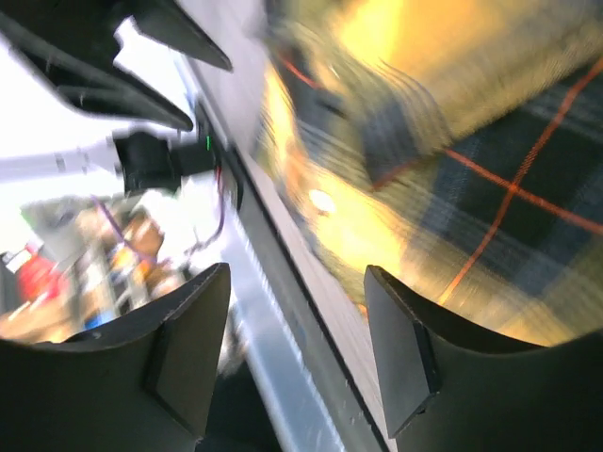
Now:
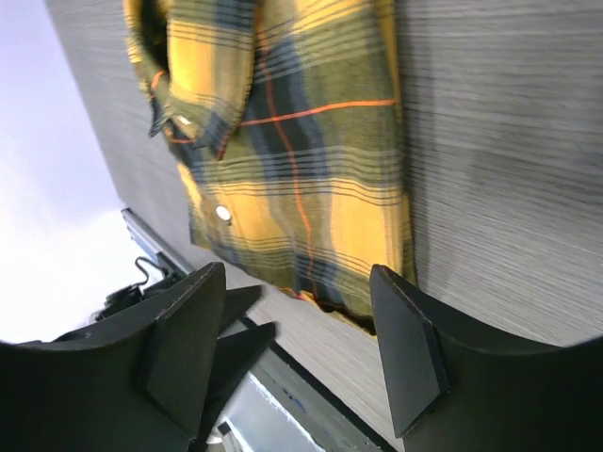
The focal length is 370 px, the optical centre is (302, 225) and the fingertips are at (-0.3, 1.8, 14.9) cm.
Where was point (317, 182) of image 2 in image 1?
[509, 287]
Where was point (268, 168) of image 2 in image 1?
[435, 215]
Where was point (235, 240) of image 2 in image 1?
[320, 234]
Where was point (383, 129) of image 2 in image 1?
out of view
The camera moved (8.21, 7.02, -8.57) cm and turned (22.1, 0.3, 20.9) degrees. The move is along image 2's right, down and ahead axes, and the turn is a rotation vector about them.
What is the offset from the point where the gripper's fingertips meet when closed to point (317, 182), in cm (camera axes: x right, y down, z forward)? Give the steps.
Same point in image 1: (509, 287)
Lens distortion: small
Corrected for the turn = (509, 287) rotated by (-22.1, -0.3, -20.9) degrees = (565, 355)
Shift in x = 565 - 317 = 248 px
Pixels from centre = 565 - 302 = 263 px
Depth = (focal length * move right - pixels from centre * move ahead) / shift = (370 * 8.21 - 263 * (-8.57)) / 248 = (3037.7 - (-2253.91)) / 248 = 5291.61 / 248 = 21.3 cm
Right of the camera = (x - centre x) * depth / focal length = (317 - 302) * 21.3 / 370 = 0.9 cm
Down from the camera = (y - centre y) * depth / focal length = (182 - 225) * 21.3 / 370 = -2.5 cm
Offset = (right, down, depth) - fingertips = (0.9, -2.5, 21.3) - (-0.3, 1.8, 14.9) = (1.2, -4.3, 6.4) cm
Would closing now pinch that exact spot? no
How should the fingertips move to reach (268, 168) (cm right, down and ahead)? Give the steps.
Same point in image 1: (435, 215)
Lens distortion: small
Corrected for the turn = (435, 215) rotated by (-22.1, -0.3, -20.9) degrees = (452, 310)
Shift in x = 452 - 268 = 184 px
Pixels from centre = 452 - 302 = 150 px
Depth = (focal length * move right - pixels from centre * move ahead) / shift = (370 * 8.21 - 150 * (-8.57)) / 184 = (3037.7 - (-1285.5)) / 184 = 4323.2 / 184 = 23.5 cm
Right of the camera = (x - centre x) * depth / focal length = (268 - 302) * 23.5 / 370 = -2.2 cm
Down from the camera = (y - centre y) * depth / focal length = (168 - 225) * 23.5 / 370 = -3.6 cm
Offset = (right, down, depth) - fingertips = (-2.2, -3.6, 23.5) - (-0.3, 1.8, 14.9) = (-1.9, -5.4, 8.6) cm
Would closing now pinch that exact spot? no
